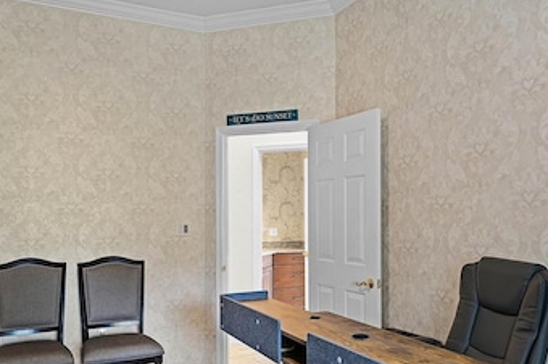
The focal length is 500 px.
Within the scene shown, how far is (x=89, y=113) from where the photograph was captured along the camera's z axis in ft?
12.7

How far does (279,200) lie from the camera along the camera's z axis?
290 inches

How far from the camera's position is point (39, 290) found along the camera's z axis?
3.47 meters

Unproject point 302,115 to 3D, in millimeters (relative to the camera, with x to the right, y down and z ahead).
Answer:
(219, -513, 4001)

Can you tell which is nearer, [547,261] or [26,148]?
[547,261]

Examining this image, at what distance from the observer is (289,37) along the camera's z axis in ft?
13.4

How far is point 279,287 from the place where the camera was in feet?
21.2

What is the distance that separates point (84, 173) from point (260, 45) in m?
1.70

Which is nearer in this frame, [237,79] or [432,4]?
[432,4]

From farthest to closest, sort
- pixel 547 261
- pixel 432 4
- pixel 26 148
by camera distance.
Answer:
1. pixel 26 148
2. pixel 432 4
3. pixel 547 261

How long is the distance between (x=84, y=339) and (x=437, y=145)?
2702 millimetres

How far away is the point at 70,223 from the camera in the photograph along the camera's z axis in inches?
146

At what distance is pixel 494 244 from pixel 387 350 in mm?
1182

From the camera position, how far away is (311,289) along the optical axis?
12.5 feet

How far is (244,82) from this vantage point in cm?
416

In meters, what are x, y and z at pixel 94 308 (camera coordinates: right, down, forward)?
(-1.31, 0.93, 3.59)

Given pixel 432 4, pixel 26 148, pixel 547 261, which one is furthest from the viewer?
pixel 26 148

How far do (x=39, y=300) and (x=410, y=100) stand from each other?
9.28 ft

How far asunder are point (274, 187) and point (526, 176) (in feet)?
16.8

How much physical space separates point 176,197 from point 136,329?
3.58 ft

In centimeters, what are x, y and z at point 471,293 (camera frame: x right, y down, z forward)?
(91, 52, 230)

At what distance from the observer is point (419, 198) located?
120 inches
